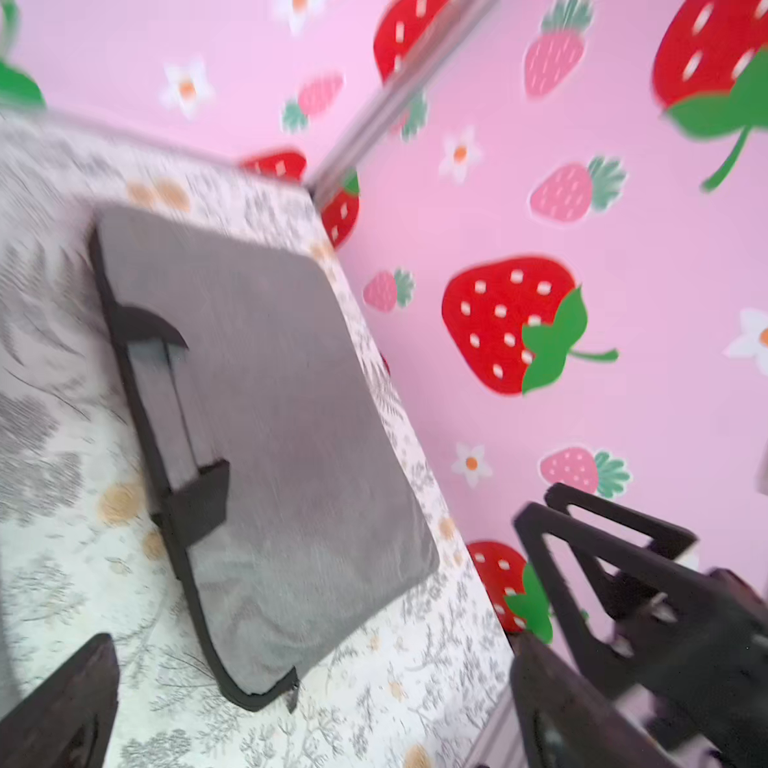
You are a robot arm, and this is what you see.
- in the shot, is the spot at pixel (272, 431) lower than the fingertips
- No.
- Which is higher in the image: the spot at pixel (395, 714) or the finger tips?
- The finger tips are higher in the image.
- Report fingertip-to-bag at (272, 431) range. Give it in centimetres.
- About 30.6 cm straight-line.
